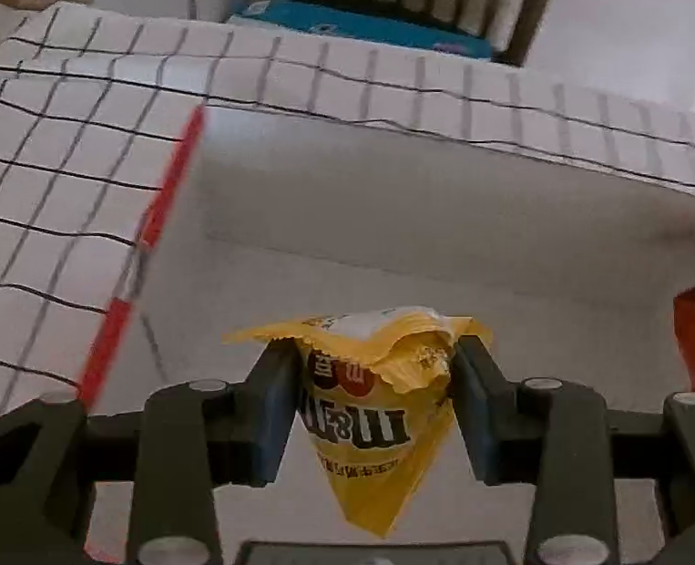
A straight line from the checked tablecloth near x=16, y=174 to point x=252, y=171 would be 17.8 centimeters long.
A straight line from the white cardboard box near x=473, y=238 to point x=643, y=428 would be 26.9 centimeters long.
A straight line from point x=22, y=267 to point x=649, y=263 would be 35.5 centimeters long.
